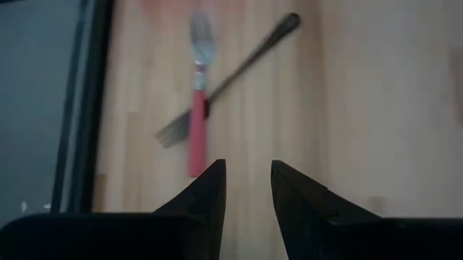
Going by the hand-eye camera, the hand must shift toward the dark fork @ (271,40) up.
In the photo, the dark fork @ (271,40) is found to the right of the gripper.
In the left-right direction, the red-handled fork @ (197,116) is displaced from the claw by 50 mm left.
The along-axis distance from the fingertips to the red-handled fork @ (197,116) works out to 152 mm.
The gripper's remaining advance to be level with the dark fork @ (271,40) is 187 mm.
